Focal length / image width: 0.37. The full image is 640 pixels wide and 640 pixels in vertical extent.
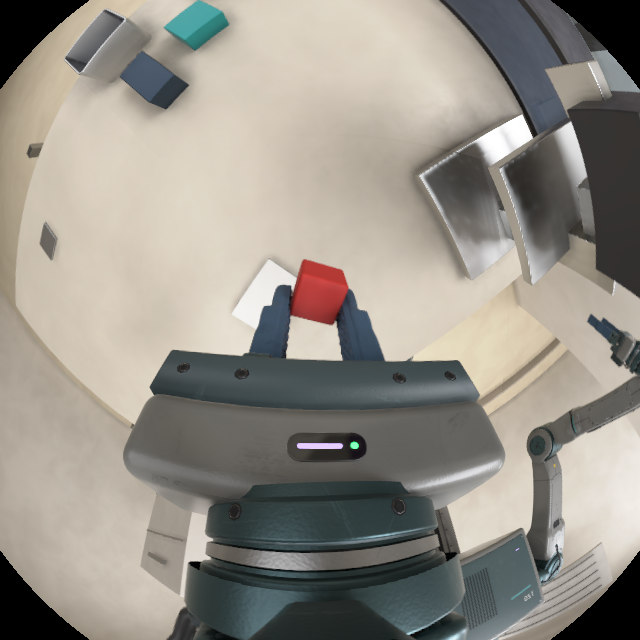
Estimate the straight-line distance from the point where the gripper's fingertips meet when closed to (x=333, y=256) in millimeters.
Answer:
266

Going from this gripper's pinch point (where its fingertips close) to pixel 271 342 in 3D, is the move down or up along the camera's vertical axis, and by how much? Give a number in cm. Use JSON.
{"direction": "down", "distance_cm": 2.4}

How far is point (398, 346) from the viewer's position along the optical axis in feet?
1.719

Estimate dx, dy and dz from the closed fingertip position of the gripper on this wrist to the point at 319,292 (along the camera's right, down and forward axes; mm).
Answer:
(4, -1, -32)

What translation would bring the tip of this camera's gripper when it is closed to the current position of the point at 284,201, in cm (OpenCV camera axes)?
(-5.4, -18.0, 19.1)

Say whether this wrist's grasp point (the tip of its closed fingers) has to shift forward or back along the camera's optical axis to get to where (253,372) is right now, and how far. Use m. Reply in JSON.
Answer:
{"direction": "back", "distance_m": 0.092}

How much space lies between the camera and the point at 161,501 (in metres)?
0.955

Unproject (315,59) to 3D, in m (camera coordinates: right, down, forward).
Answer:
(-0.007, -0.423, 0.217)

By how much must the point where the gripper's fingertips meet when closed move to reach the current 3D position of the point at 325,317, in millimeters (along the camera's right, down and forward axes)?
(7, 13, -23)

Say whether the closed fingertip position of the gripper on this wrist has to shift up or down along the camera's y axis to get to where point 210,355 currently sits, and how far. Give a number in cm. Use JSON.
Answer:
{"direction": "down", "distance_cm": 2.7}

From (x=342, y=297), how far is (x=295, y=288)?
2.8 cm

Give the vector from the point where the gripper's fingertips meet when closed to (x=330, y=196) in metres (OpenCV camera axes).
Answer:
(0.021, -0.188, 0.190)

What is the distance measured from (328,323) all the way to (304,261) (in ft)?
0.134

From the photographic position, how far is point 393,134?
29.6 cm

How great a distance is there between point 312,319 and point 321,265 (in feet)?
0.114

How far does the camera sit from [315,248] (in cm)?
40.0

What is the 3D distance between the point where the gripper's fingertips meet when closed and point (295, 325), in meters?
0.321

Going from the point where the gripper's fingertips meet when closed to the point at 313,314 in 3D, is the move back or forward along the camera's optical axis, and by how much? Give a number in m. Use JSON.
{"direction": "back", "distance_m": 0.025}

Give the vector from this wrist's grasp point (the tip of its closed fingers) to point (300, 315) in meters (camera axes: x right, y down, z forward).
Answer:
(-0.007, 0.012, -0.025)

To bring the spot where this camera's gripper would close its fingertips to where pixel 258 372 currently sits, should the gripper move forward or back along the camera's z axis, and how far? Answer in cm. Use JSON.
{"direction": "back", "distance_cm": 9.2}
